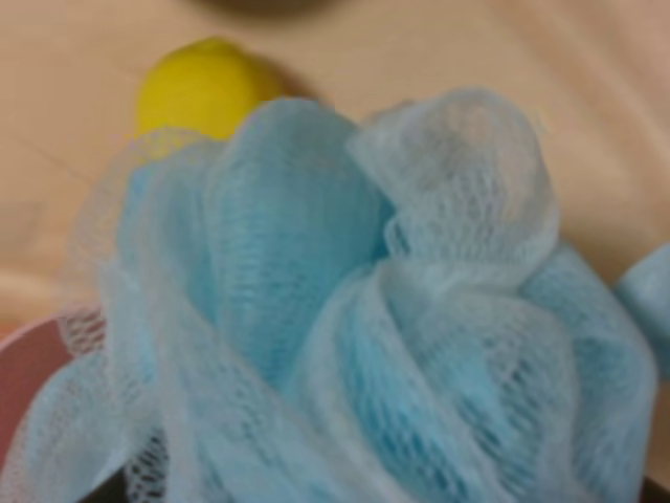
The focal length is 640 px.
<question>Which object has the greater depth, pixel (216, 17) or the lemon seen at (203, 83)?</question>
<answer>pixel (216, 17)</answer>
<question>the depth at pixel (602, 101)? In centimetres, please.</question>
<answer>27.5</answer>
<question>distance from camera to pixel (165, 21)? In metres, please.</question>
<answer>0.280</answer>
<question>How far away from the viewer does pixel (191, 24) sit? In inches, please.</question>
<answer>11.0</answer>
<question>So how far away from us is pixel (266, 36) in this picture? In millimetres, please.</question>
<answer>278</answer>
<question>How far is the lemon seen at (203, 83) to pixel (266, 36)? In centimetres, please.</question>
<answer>6.1</answer>
